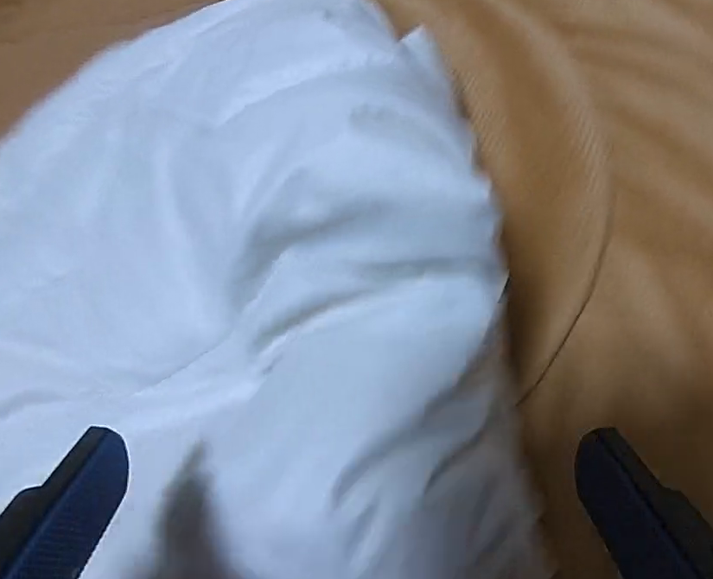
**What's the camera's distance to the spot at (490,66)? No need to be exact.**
245mm

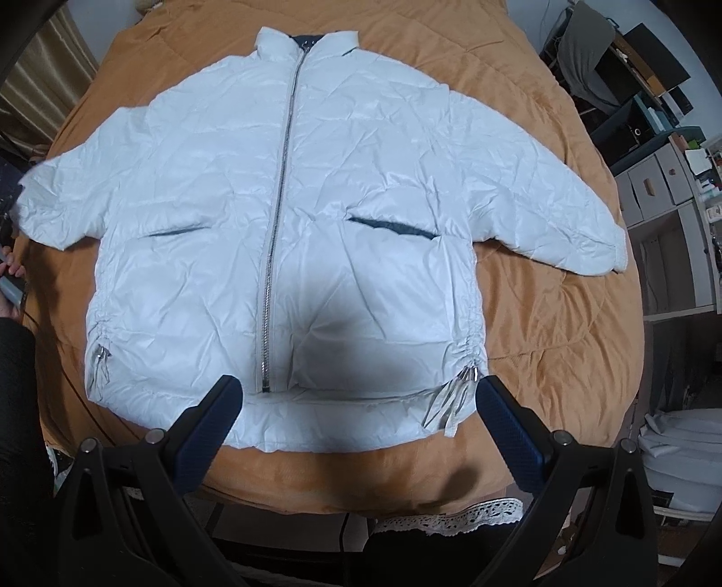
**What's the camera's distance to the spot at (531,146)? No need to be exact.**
393mm

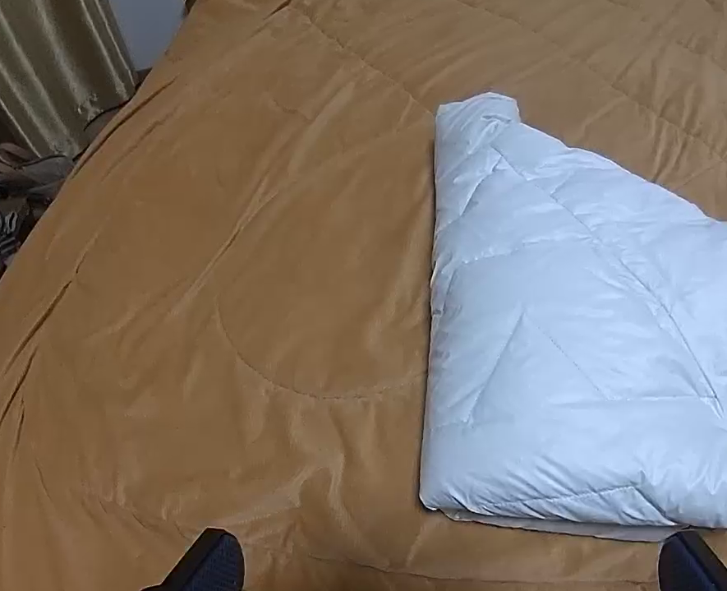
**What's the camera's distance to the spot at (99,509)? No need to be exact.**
391mm

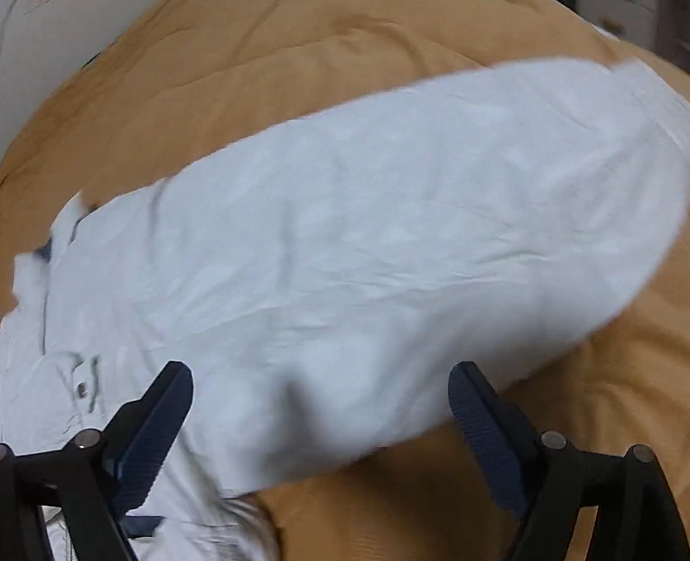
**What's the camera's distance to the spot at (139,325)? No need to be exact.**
283mm

